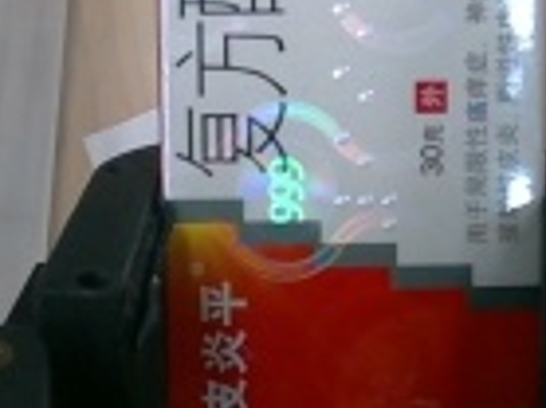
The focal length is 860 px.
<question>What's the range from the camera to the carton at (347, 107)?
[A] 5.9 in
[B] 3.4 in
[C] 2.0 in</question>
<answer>B</answer>
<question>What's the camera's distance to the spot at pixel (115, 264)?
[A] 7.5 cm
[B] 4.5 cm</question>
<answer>A</answer>
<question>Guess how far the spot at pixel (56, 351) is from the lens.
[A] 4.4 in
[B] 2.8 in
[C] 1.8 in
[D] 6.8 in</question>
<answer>B</answer>
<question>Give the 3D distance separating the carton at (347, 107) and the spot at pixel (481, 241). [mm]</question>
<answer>19 mm</answer>
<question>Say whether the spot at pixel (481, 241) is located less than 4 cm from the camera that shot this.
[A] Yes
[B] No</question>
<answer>B</answer>
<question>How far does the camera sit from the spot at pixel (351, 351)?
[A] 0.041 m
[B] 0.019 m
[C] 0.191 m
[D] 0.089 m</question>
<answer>D</answer>
